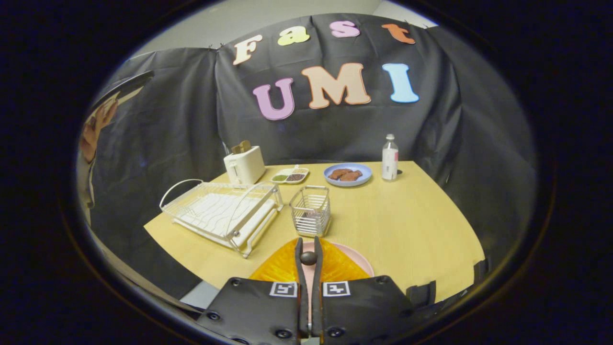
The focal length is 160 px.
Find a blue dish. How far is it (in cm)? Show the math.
Location: (346, 166)
Edge pixels: (323, 174), (371, 174)
Apparent size = 371 - 323 = 48 px
True size ~ 20.8 cm
Distance = focal length * true size / apparent size = 160 * 20.8 / 48 = 69.3 cm
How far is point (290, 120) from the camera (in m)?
0.874
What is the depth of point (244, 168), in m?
0.655
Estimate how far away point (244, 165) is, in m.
0.649
